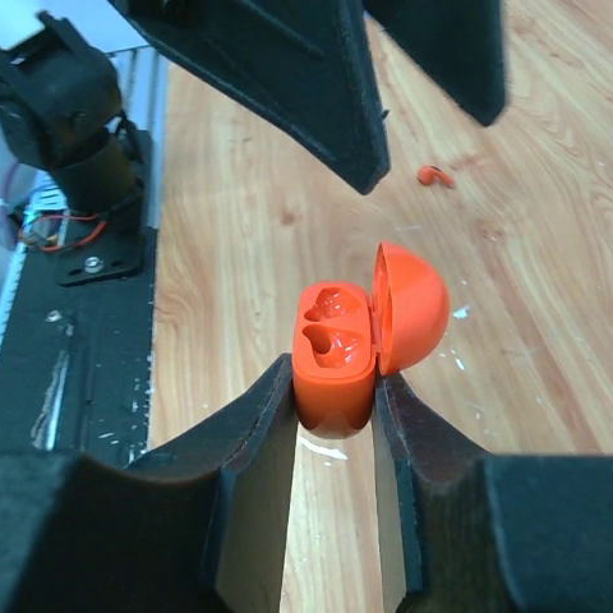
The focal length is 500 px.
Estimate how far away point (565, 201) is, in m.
0.414
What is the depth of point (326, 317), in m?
0.141
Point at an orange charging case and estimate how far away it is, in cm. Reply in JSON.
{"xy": [349, 332], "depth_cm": 12.7}
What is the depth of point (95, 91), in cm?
36.5
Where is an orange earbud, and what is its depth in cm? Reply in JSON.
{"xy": [428, 173], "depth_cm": 43.8}
